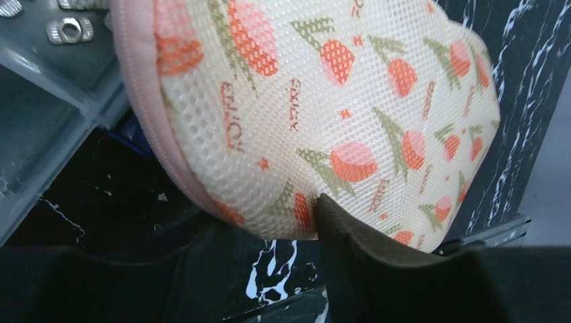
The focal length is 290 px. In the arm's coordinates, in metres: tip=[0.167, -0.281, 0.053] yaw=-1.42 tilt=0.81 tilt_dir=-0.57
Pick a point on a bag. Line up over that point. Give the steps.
Bag: pixel (304, 99)
Where the gripper would land: (242, 178)
Gap right in the image ≈ 0.006 m
Gap up in the image ≈ 0.051 m
Image right, in the arm's axes = (cos(yaw), sin(yaw)) = (cos(-1.42), sin(-1.42)) = (0.150, -0.989)
Image up, in the arm's axes = (-sin(yaw), cos(yaw)) = (0.989, 0.150)
Move = gap right · image right + gap up · image up = 0.006 · (0.150, -0.989) + 0.051 · (0.989, 0.150) = (0.051, 0.002) m
Goal = tip + move = (0.167, -0.281) + (0.051, 0.002) = (0.218, -0.279) m
Length of the move = √(0.051² + 0.002²) = 0.051 m
Already lined up (within 0.02 m)? 0.051 ≥ 0.02, so no
